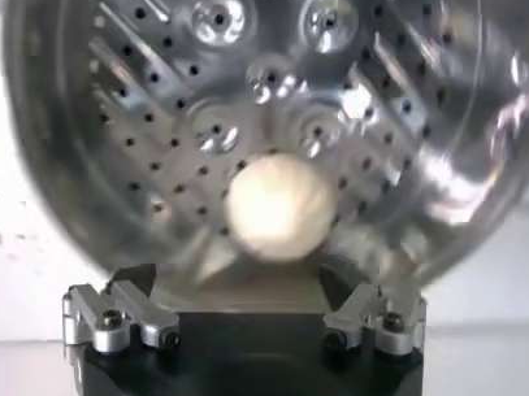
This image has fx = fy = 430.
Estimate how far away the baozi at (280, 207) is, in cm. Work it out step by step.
Real span ≈ 7.6 cm
Opposite edges: (245, 168), (316, 247)
Apparent span = √((316 - 245)² + (247 - 168)²) = 106 px
Depth = focal length · real span / apparent span = 430 · 7.6 / 106 = 30.8 cm
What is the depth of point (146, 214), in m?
0.32
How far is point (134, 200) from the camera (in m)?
0.31
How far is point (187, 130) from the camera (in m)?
0.31
